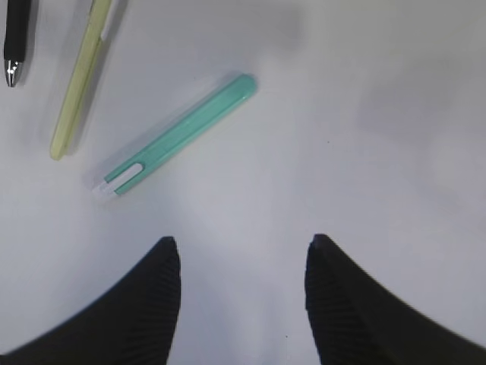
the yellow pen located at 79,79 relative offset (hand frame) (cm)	9.6 to the left / 2.8 up / 13.4 forward
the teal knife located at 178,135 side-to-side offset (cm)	3.8 to the left
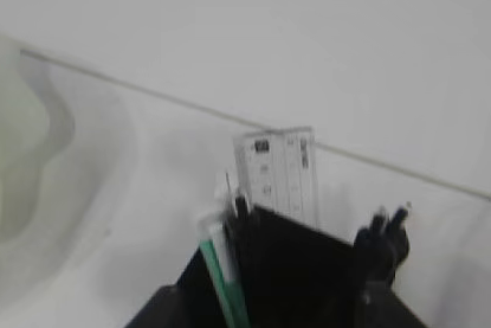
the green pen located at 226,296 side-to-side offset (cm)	1.5 to the left
